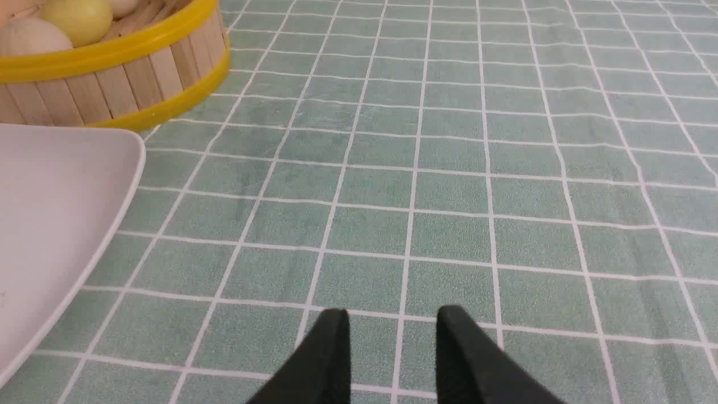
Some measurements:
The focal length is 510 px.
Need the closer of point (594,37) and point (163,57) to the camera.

point (163,57)

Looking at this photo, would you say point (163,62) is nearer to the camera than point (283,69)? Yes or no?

Yes.

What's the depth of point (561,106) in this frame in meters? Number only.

0.394

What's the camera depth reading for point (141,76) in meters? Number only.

0.362

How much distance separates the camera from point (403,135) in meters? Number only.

0.371

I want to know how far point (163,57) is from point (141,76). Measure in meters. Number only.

0.020

